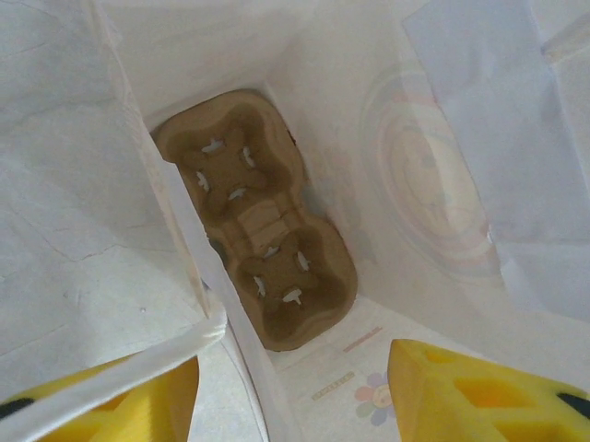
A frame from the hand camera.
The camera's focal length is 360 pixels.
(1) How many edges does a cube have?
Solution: Twelve edges
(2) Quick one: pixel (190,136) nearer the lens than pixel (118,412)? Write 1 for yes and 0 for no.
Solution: 0
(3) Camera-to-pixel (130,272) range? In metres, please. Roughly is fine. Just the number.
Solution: 0.31
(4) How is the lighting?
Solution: The lighting is soft and rather dim, with a slightly hazy look.
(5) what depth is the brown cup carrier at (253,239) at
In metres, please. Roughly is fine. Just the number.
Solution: 0.32
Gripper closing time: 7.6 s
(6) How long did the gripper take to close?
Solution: The gripper took 7.6 seconds to close.
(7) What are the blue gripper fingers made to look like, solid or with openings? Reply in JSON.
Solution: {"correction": "The gripper fingers are yellow, not blue.", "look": "with openings"}
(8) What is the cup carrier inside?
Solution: It is inside an open white bag with printed designs.
